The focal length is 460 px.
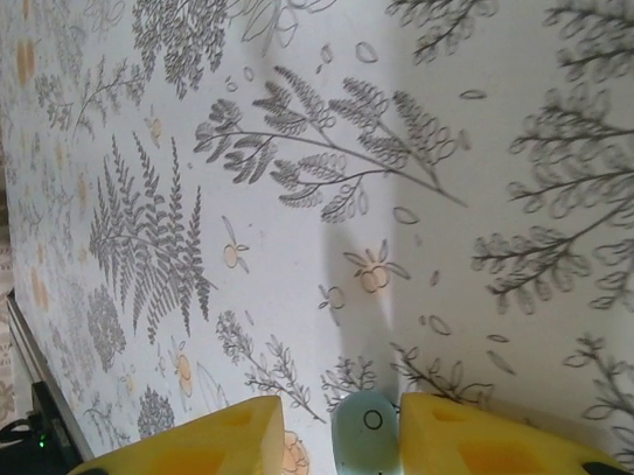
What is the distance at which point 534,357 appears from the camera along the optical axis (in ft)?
0.25

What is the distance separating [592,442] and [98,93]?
0.854ft

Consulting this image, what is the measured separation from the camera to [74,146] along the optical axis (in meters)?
0.29

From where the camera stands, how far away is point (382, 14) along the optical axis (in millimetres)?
95

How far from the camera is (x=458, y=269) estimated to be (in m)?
0.09

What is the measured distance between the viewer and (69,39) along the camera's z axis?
0.917 ft

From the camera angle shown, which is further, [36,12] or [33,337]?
[33,337]

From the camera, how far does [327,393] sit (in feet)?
0.40

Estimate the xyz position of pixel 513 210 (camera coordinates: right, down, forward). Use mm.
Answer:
(34, -5, 77)

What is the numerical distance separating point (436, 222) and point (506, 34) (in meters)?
0.04

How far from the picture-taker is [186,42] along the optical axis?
0.16 metres

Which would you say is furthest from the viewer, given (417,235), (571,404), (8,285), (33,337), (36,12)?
(8,285)

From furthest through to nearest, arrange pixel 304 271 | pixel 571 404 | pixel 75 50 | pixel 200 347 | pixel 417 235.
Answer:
pixel 75 50 → pixel 200 347 → pixel 304 271 → pixel 417 235 → pixel 571 404

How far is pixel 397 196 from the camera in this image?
97mm

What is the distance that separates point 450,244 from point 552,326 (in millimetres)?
24

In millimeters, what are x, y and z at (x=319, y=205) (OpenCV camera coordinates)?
(1, -8, 117)

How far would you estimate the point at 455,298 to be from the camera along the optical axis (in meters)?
0.09

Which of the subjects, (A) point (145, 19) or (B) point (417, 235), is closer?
(B) point (417, 235)

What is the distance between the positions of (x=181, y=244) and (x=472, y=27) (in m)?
0.14

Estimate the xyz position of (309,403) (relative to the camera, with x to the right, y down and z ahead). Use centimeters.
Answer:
(-0.2, 4.7, 12.7)

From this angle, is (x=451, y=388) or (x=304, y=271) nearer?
(x=451, y=388)
